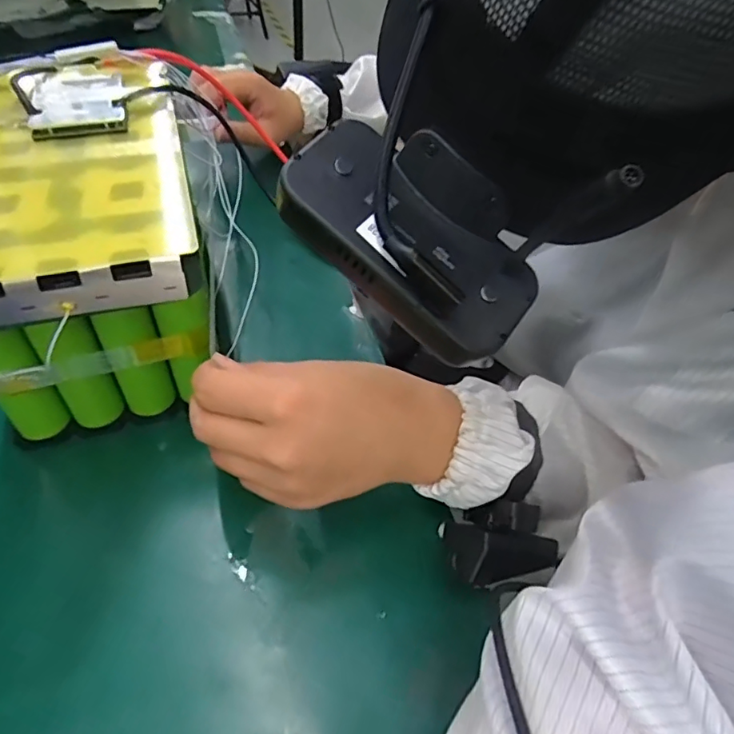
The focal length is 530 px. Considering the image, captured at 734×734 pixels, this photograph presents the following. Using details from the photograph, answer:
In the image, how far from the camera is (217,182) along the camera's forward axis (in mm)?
475

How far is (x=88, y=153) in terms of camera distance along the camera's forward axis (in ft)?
1.110

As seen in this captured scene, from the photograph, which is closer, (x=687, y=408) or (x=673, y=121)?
(x=673, y=121)

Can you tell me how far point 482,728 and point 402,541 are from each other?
12.0 cm

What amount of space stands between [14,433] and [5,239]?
0.144m

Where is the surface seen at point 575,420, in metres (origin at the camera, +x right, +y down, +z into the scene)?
(0.129, 0.031, 0.335)

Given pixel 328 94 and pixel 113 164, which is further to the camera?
pixel 328 94

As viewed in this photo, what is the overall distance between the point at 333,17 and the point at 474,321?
195.6 centimetres

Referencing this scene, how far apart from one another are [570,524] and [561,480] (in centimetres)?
5.4

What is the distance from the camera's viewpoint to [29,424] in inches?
13.87

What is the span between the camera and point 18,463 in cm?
36.1

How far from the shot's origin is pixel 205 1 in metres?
0.949

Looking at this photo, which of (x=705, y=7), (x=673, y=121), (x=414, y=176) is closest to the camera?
(x=705, y=7)

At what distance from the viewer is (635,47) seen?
13.9 centimetres

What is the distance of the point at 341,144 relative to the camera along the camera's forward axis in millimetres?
198

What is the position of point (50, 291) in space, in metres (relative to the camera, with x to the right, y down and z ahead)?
(-0.162, -0.040, 0.271)

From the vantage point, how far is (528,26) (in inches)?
5.76

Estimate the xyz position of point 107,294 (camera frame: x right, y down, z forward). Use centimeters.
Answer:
(-13.8, -4.0, 28.0)

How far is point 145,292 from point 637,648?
28.0cm

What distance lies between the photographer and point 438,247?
0.651 ft

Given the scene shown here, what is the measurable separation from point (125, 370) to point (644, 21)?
1.060 ft

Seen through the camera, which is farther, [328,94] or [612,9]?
[328,94]

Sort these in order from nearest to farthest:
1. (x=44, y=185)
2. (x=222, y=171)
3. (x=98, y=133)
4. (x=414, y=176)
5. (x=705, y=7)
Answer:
(x=705, y=7) → (x=414, y=176) → (x=44, y=185) → (x=98, y=133) → (x=222, y=171)
